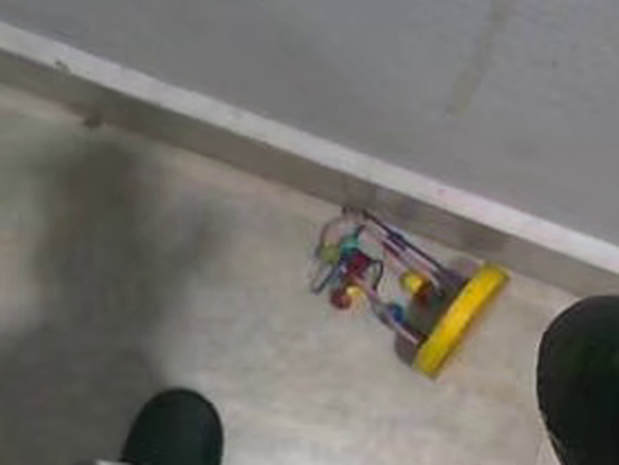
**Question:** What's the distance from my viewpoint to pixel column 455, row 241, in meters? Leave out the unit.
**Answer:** 0.618

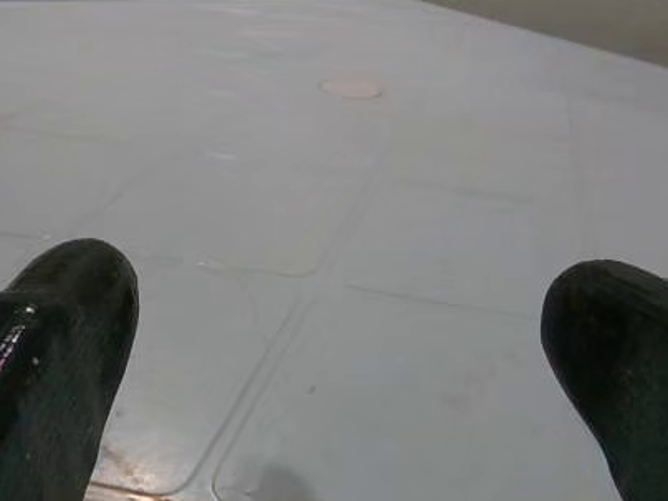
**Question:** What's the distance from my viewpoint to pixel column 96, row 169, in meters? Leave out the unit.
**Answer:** 0.342

